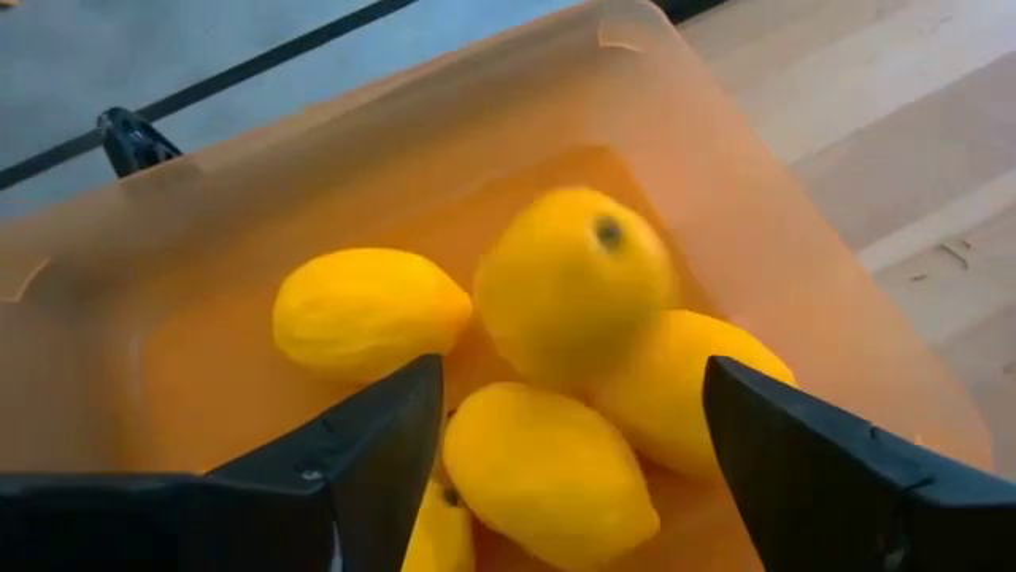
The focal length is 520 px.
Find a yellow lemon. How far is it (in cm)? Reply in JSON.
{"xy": [545, 474], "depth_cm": 14.6}
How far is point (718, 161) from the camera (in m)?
0.234
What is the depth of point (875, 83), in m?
0.243
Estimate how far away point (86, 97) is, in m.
1.494
